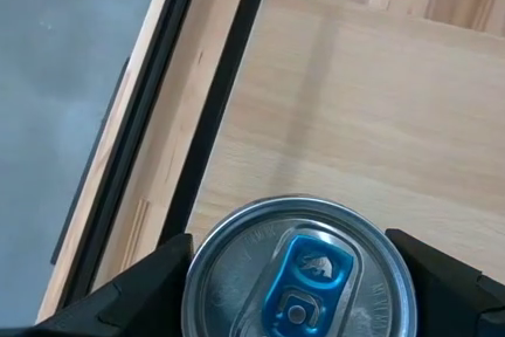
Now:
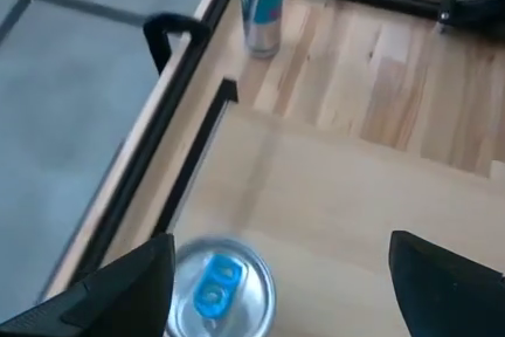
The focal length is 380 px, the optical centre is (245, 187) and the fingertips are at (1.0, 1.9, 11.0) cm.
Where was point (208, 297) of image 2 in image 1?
[289, 316]
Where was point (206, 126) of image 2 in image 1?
[242, 19]
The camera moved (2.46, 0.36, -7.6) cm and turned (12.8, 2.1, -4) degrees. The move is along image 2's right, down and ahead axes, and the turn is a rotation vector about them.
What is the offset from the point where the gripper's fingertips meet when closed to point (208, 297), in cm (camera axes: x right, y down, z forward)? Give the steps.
Same point in image 1: (289, 316)
Lens distortion: small
With the camera's turn undone = (289, 316) rotated by (-12.8, -2.1, 4) degrees = (266, 422)
Parallax in y = 422 - 297 = 125 px
Pixels from centre = 422 - 187 = 235 px
Depth = (focal length * move down - pixels from centre * move ahead) / parallax = (380 * 0.36 - 235 * (-7.6)) / 125 = (136.8 - (-1786)) / 125 = 1922.8 / 125 = 15.4 cm
Right of the camera = (x - centre x) * depth / focal length = (208 - 245) * 15.4 / 380 = -1.5 cm
Down from the camera = (y - centre y) * depth / focal length = (297 - 187) * 15.4 / 380 = 4.5 cm
Offset = (right, down, depth) - fingertips = (-1.5, 4.5, 15.4) - (1.0, 1.9, 11.0) = (-2.5, 2.6, 4.4) cm
Would closing now pinch that exact spot? no
